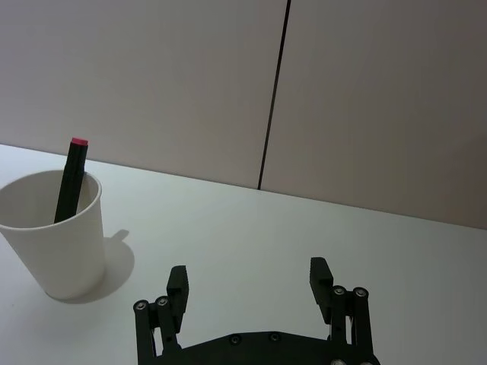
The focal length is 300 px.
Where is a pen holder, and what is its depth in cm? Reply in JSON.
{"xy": [63, 254], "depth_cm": 26.4}
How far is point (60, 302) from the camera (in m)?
0.31
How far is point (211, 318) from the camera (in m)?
0.32
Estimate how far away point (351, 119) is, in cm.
40.1
